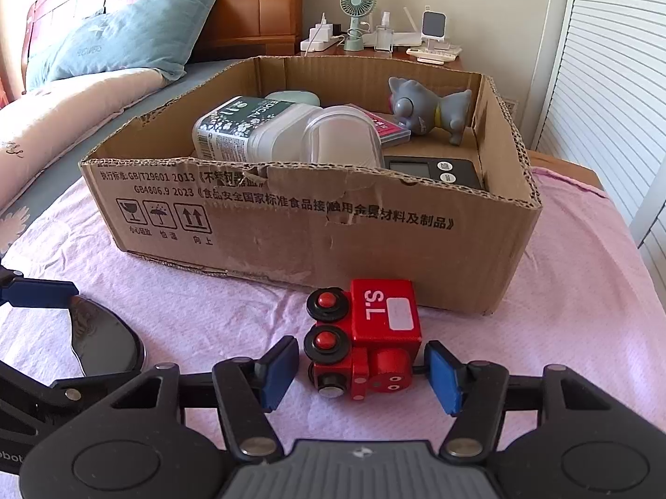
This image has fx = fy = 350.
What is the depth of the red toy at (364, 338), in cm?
13.5
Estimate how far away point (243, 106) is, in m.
0.230
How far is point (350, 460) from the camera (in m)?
0.053
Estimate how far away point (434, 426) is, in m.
0.141
